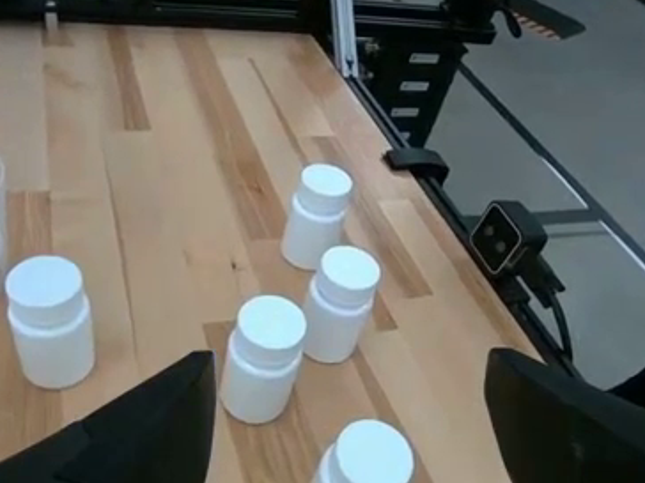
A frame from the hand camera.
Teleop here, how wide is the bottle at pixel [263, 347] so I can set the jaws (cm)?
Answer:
3.7 centimeters
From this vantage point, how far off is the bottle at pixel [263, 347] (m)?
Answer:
0.285 meters
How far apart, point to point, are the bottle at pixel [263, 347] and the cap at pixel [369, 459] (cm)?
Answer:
7.4 centimeters
